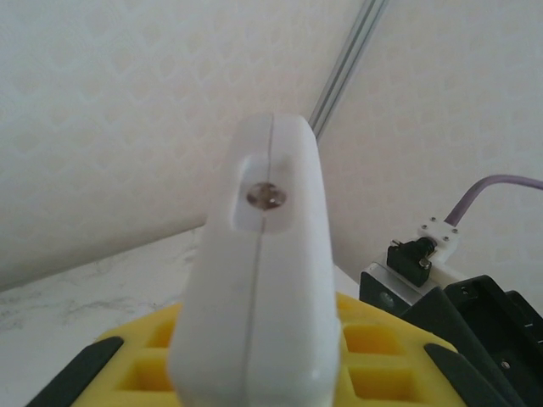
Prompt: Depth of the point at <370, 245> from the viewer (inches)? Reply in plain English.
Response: Estimated at 31.7 inches.

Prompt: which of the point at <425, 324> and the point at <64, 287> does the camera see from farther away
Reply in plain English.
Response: The point at <64, 287> is farther.

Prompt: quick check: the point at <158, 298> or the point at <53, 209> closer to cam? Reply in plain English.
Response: The point at <53, 209> is nearer the lens.

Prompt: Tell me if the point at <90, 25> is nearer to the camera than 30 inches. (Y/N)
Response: Y

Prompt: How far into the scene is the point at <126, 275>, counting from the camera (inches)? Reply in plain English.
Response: Its depth is about 21.8 inches.

